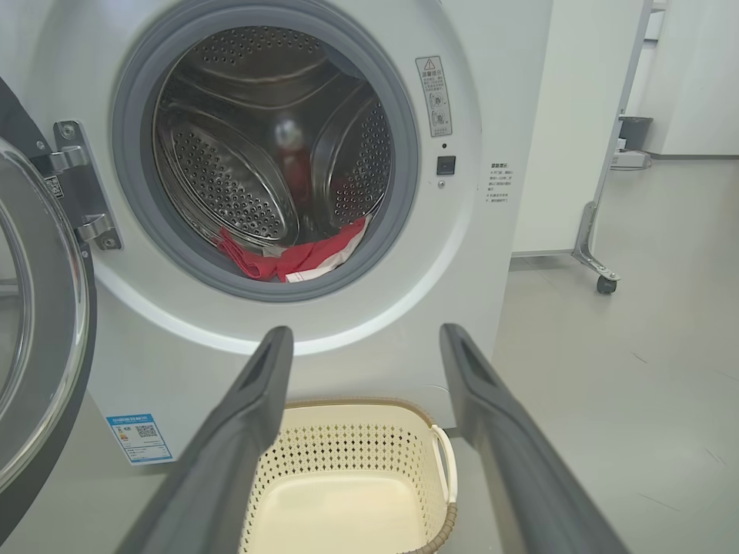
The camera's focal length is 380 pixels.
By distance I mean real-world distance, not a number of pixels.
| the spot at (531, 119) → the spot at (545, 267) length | 1.01 m |
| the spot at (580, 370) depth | 0.83 m |
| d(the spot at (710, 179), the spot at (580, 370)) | 2.77 m |
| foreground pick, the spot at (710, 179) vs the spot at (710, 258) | the spot at (710, 258) |
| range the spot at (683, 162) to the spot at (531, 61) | 3.54 m |
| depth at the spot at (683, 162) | 2.98 m |
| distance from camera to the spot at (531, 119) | 0.42 m |
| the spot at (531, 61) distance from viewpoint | 0.39 m |
